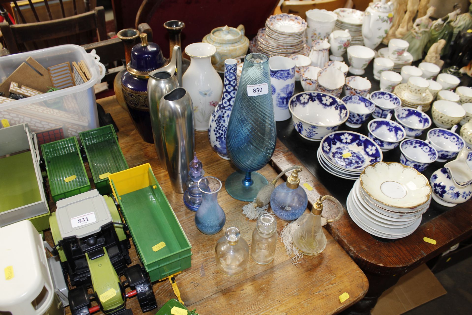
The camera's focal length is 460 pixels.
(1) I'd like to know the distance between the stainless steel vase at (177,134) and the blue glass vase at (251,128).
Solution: roughly 17 centimeters
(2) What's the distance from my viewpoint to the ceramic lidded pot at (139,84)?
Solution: roughly 111 centimeters
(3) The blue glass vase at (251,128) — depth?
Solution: roughly 101 centimeters
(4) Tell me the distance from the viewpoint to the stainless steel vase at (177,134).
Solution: roughly 102 centimeters
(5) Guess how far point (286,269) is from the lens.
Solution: roughly 98 centimeters
